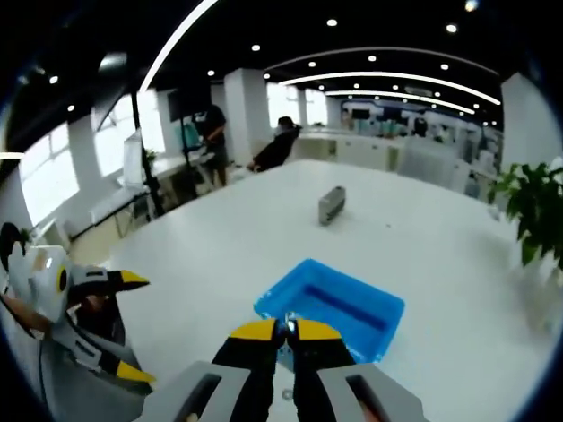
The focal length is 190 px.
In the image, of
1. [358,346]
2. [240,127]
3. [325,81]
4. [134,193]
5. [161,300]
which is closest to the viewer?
[358,346]

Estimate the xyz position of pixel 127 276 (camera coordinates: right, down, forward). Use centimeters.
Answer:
(-20.7, 8.3, 18.3)

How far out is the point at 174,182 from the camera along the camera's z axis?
86.69 inches

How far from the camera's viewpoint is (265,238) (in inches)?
17.50

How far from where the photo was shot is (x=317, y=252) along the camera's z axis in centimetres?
38.5

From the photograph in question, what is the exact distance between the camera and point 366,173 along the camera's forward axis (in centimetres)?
86.6

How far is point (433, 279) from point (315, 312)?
247mm

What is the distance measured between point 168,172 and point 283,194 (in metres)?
1.645

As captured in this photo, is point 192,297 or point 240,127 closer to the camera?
point 192,297

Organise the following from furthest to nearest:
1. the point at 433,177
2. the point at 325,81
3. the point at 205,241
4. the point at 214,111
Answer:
the point at 325,81 → the point at 214,111 → the point at 433,177 → the point at 205,241

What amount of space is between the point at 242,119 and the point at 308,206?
3126 mm

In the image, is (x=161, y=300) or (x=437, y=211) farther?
(x=437, y=211)

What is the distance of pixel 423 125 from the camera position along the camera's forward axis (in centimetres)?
292.8

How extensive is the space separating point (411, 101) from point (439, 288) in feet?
14.925

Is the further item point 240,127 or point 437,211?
point 240,127

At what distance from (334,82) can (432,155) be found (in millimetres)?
4509

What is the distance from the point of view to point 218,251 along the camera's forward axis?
0.414 metres

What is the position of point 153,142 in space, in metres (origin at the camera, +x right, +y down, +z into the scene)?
(-2.448, -1.361, 2.908)

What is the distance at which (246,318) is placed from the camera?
0.842 ft

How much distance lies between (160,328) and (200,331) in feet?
0.263

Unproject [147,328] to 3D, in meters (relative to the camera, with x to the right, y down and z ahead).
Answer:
(-0.237, 0.199, 0.223)

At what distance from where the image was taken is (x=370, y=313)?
9.04 inches

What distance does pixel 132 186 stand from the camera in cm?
66.2
